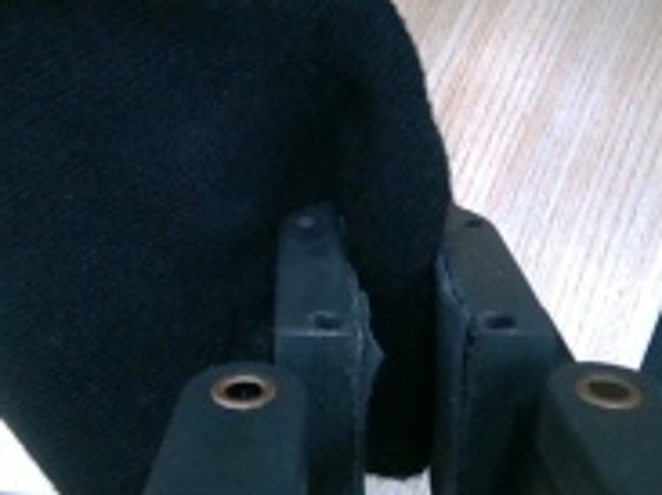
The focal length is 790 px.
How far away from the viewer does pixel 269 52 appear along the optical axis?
0.279ft

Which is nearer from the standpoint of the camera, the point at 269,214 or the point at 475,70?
the point at 269,214

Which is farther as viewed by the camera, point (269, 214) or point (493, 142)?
point (493, 142)

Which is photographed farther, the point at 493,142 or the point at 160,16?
the point at 493,142

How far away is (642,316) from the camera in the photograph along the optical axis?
14.8 centimetres

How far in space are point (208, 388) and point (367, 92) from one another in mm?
37

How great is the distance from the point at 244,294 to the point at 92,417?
0.023 meters

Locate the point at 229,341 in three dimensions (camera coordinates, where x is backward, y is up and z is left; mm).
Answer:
(-96, -11, 12)

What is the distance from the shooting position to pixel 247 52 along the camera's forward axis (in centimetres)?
8.5

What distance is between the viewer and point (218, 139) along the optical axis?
0.294ft

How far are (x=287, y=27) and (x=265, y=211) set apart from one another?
0.076ft

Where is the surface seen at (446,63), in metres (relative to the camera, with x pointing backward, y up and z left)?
(-0.152, 0.036, -0.022)

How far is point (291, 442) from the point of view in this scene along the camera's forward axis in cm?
6.2

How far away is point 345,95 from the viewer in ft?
0.289

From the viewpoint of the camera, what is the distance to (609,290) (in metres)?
0.148

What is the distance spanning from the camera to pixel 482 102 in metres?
0.151

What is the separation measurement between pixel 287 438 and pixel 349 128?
0.040 metres

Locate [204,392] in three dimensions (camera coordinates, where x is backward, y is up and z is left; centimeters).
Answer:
(-6.9, -1.3, 1.1)

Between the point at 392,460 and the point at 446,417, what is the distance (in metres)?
0.013

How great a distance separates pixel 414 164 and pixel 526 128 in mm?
72

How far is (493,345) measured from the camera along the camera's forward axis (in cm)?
7.4
